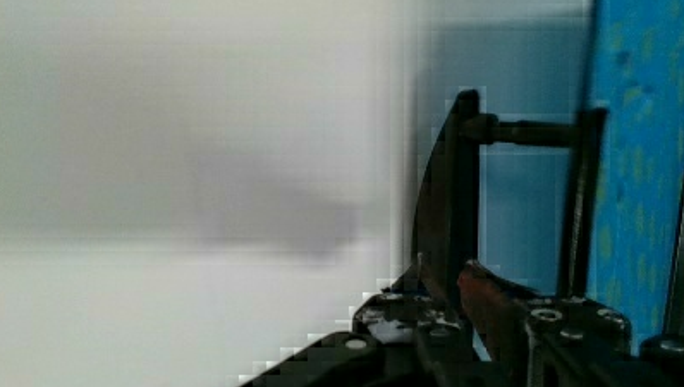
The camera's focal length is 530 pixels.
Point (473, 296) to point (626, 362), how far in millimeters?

73 mm

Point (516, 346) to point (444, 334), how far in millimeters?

25 mm

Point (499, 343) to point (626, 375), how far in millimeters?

56 mm

